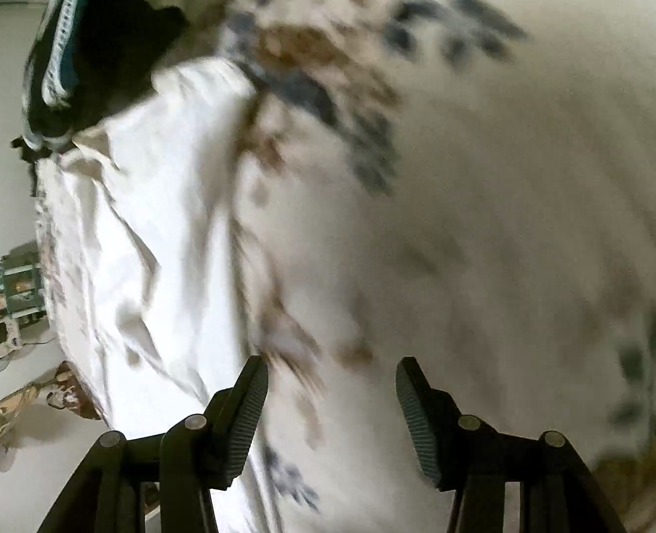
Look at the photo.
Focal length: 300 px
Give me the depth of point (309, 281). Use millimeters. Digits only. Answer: 168
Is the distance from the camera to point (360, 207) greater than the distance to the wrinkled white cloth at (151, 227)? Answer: nope
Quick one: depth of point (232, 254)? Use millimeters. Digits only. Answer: 194
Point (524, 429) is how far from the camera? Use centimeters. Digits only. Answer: 11.6
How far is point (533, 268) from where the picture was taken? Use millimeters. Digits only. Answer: 111
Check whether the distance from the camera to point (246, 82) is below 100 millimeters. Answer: nope
